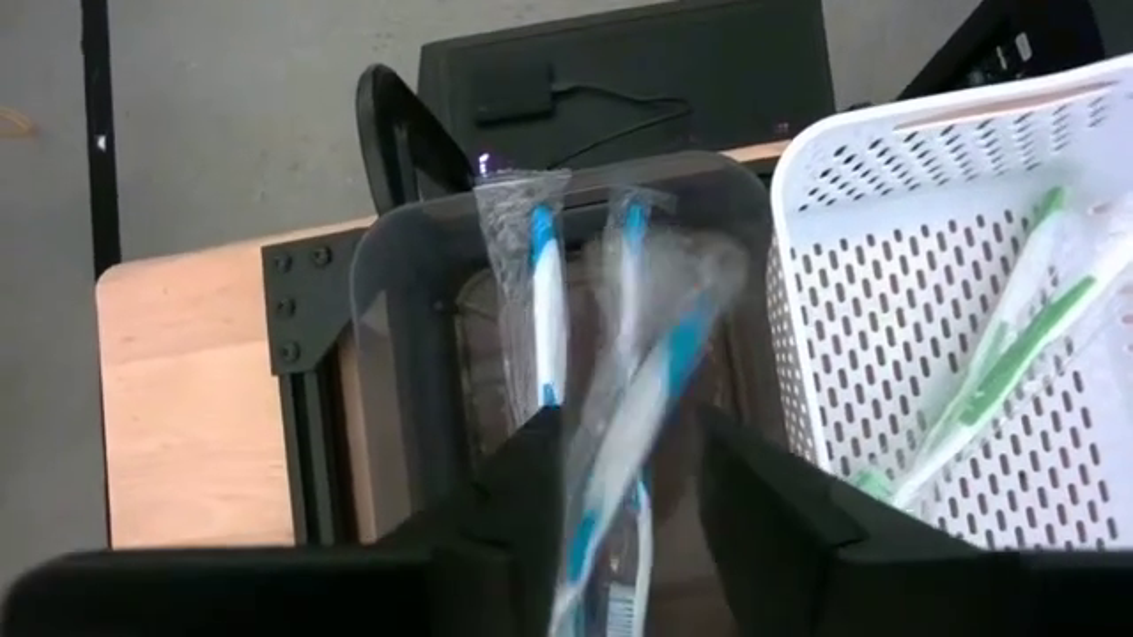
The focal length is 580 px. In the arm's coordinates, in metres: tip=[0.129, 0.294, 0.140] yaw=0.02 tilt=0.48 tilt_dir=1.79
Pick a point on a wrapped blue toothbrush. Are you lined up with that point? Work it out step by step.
Wrapped blue toothbrush: at (654, 383)
Where the gripper would land: (629, 409)
Offset right in the picture ≈ 0.008 m
Offset up in the picture ≈ 0.009 m
Picture right, in the arm's axes = (cos(yaw), sin(yaw)) = (cos(0.02), sin(0.02)) = (1.000, 0.020)
Picture up, in the arm's axes = (-sin(yaw), cos(yaw)) = (-0.020, 1.000)
Move = offset right · picture right + offset up · picture up = 0.008 · (1.000, 0.020) + 0.009 · (-0.020, 1.000) = (0.008, 0.009) m
Target = tip + move = (0.129, 0.294) + (0.008, 0.009) = (0.137, 0.303) m
Length of the move = √(0.008² + 0.009²) = 0.012 m
Lined up (within 0.02 m)? 0.012 < 0.02, so yes
